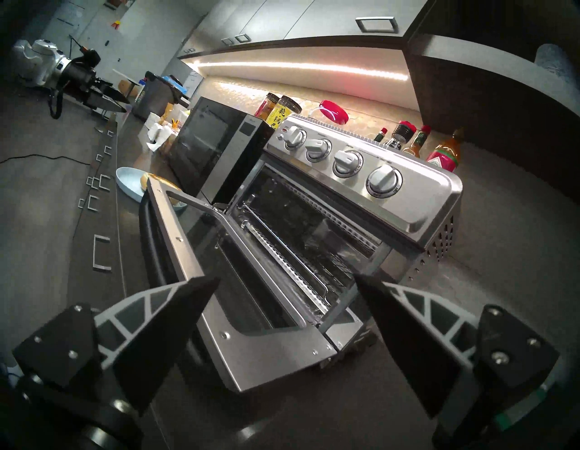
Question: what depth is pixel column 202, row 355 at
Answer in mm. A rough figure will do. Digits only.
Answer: 187

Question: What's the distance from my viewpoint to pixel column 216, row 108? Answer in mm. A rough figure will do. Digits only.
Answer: 709

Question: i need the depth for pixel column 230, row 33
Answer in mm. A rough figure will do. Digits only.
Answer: 1054

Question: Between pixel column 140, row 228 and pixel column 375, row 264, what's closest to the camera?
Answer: pixel column 375, row 264

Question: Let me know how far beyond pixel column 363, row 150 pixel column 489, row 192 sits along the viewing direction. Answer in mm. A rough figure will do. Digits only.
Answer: 160

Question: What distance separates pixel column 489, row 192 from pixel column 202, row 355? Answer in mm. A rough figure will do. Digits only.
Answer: 723

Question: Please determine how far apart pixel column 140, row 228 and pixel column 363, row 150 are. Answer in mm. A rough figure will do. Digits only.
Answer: 391

